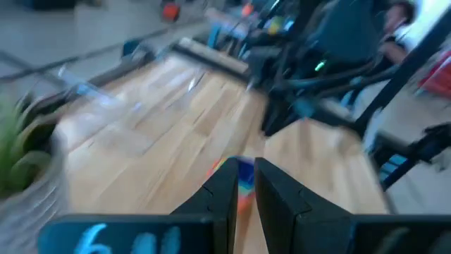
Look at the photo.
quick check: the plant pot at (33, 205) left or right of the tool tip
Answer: Looks like left.
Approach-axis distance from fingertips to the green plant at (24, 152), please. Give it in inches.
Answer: Approximately 2.8 inches.
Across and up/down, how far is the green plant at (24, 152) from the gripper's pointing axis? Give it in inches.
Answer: It's 7.0 inches to the left and 1.0 inches down.
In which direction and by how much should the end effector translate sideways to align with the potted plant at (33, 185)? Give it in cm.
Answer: It comes to 17.1 centimetres to the left.
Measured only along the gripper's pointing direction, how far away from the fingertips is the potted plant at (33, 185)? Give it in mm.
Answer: Close to 62 millimetres.
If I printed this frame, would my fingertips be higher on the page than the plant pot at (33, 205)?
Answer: Yes.
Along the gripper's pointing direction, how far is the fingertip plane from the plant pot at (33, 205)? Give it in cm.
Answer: That'd be 5.8 centimetres.
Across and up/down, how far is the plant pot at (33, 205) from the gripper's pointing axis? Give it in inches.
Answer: Aligning the claw with the plant pot at (33, 205) in the gripper's frame takes 6.8 inches to the left and 2.7 inches down.
